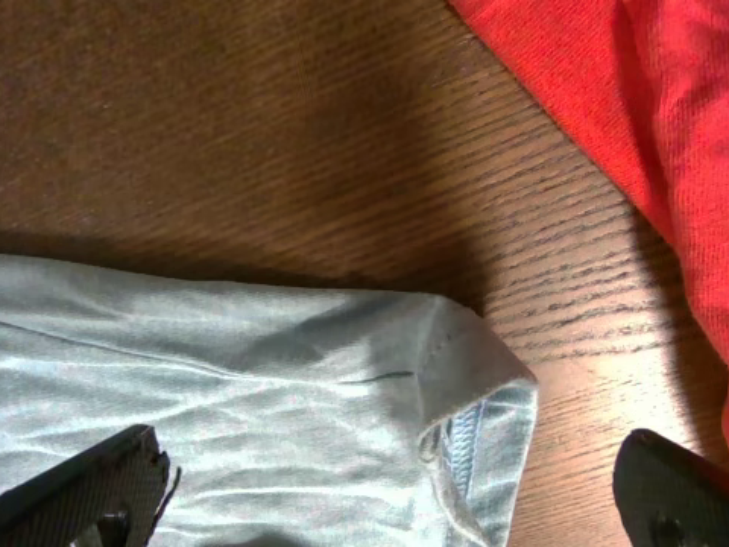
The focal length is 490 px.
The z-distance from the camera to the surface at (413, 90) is 11 centimeters.
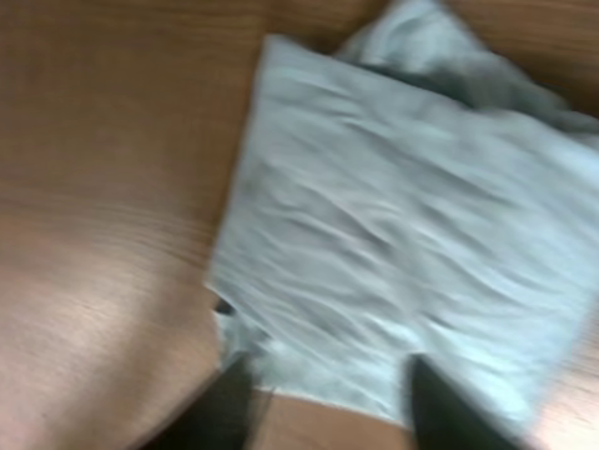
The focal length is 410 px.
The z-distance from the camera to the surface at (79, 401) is 40 centimeters.
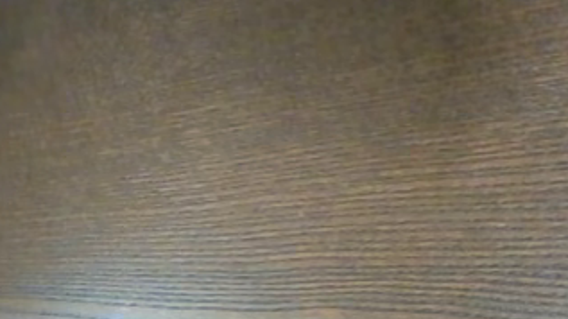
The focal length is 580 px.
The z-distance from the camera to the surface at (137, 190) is 24 centimeters.
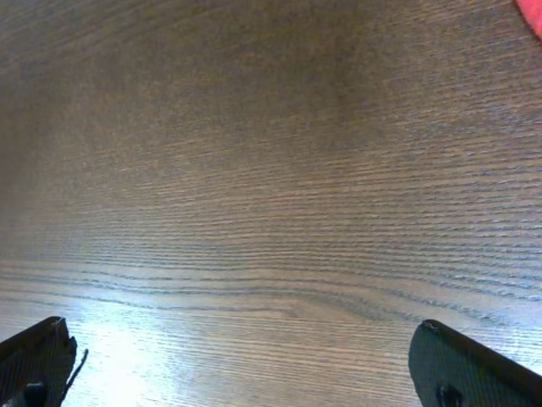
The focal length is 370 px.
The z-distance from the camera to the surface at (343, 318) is 20 centimeters.
